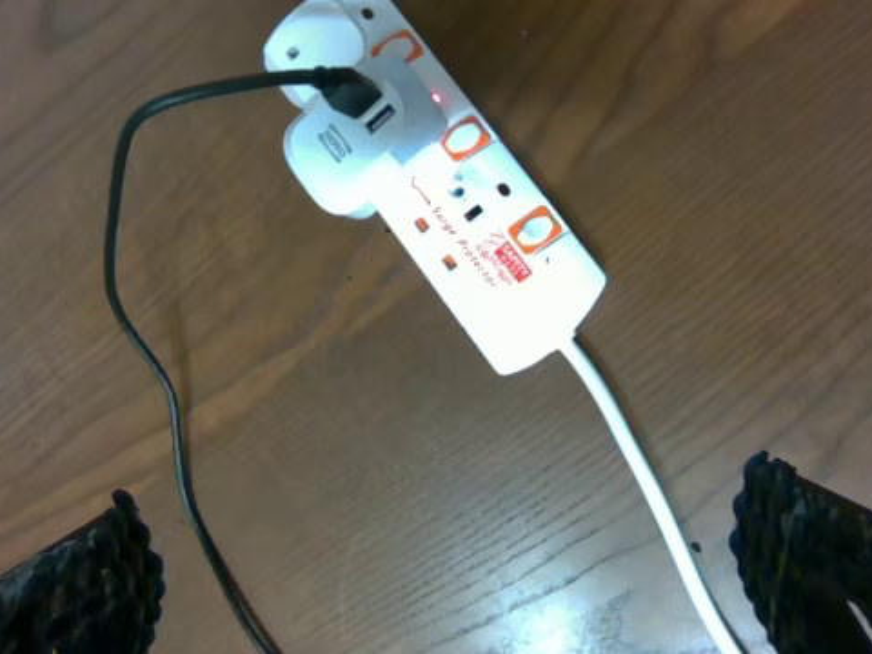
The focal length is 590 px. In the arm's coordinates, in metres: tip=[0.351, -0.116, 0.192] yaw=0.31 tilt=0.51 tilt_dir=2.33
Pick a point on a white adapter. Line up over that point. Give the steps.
White adapter: at (364, 175)
Spot straight below the gripper: (522, 405)
Gap right in the picture ≈ -0.063 m
Gap up in the picture ≈ 0.102 m
Picture right, in the arm's axes = (cos(yaw), sin(yaw)) = (cos(0.31), sin(0.31)) = (0.952, 0.305)
Picture up, in the arm's axes = (-sin(yaw), cos(yaw)) = (-0.305, 0.952)
Move = gap right * picture right + gap up * picture up = -0.063 * (0.952, 0.305) + 0.102 * (-0.305, 0.952) = (-0.091, 0.078) m
Goal = tip + move = (0.351, -0.116) + (-0.091, 0.078) = (0.260, -0.038) m
Distance to move = sqrt((-0.091)^2 + 0.078^2) = 0.120 m
Lined up already (within 0.02 m)? 0.120 >= 0.02, so no
